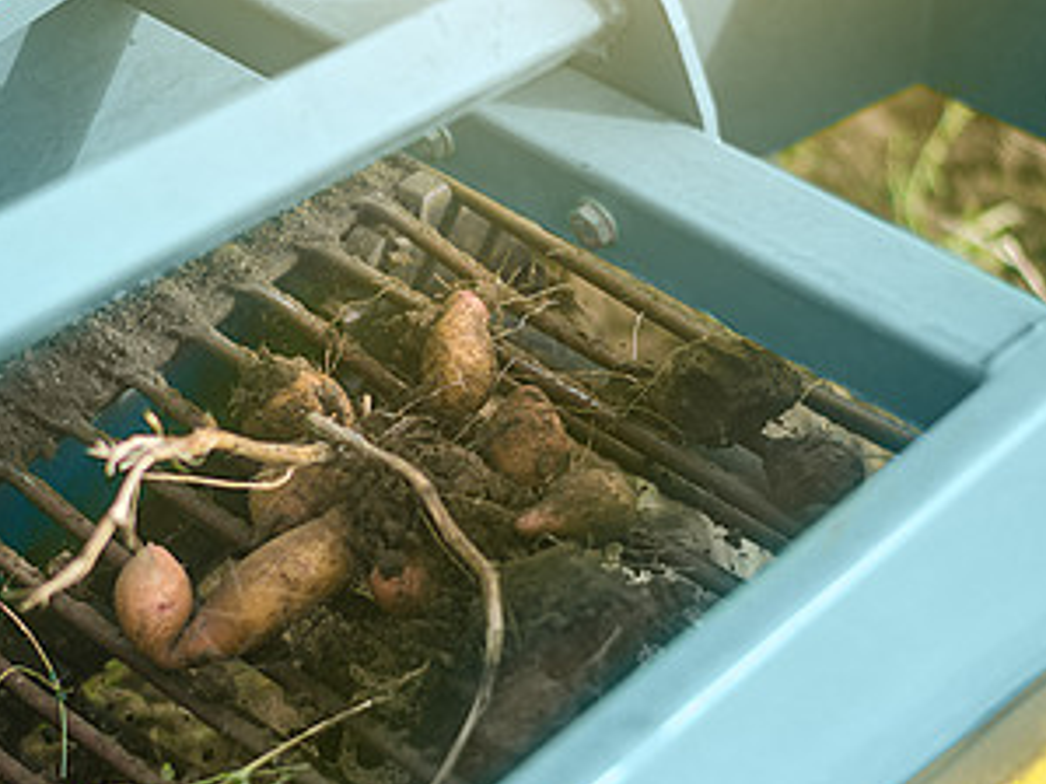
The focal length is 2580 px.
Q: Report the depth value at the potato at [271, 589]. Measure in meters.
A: 1.29 metres
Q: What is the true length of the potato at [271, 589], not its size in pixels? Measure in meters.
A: 0.11 metres
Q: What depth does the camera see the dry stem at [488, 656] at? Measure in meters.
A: 1.20 metres
